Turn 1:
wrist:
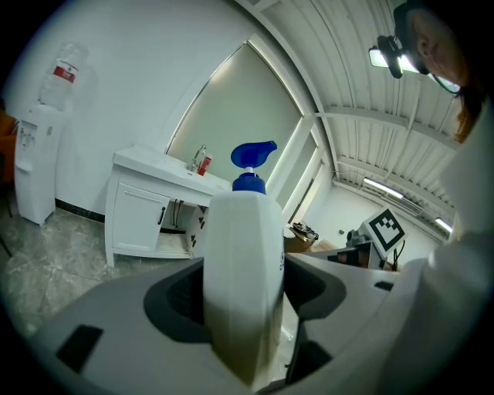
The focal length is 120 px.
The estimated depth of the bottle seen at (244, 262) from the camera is 7.5 centimetres.
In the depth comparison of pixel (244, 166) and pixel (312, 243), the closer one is pixel (244, 166).
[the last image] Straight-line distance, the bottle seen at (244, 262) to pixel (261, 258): 1.2 centimetres.
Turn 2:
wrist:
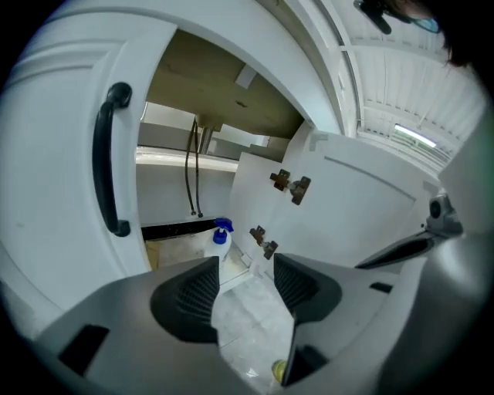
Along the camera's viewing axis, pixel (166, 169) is 45.4 centimetres out.
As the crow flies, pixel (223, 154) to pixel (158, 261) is 52.8 centimetres.
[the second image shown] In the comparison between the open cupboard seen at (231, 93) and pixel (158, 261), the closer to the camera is the open cupboard seen at (231, 93).
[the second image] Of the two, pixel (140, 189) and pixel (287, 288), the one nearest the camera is pixel (287, 288).
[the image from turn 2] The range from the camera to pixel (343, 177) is 17.9 centimetres.
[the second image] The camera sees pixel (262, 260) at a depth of 32.5 centimetres.
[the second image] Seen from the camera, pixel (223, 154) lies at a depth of 56.2 centimetres.
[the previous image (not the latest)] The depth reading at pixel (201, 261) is 9.2 centimetres.
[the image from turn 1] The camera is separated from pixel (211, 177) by 127.9 centimetres.
